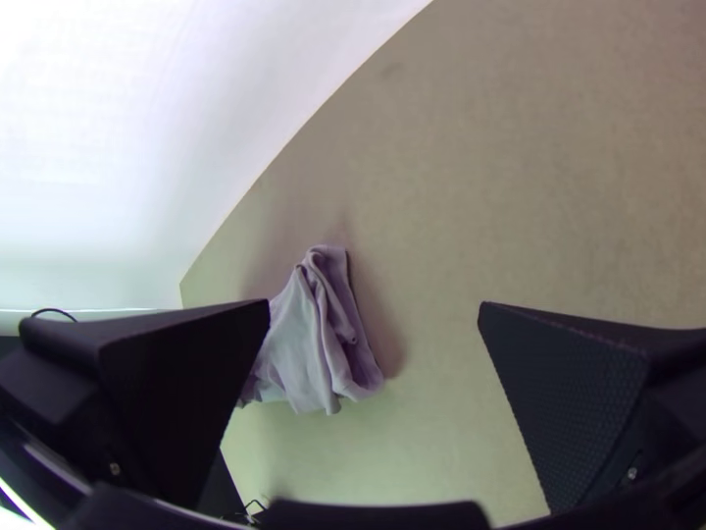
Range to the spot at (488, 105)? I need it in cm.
About 24.1 cm.
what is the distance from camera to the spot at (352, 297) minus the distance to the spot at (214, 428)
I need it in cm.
About 29.5 cm.
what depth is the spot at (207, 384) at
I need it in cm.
About 7.3 cm.
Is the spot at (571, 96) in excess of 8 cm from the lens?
Yes.
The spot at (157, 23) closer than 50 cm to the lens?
Yes.
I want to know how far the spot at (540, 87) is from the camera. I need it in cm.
About 20.5 cm.
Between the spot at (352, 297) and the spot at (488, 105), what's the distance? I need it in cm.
About 24.0 cm.
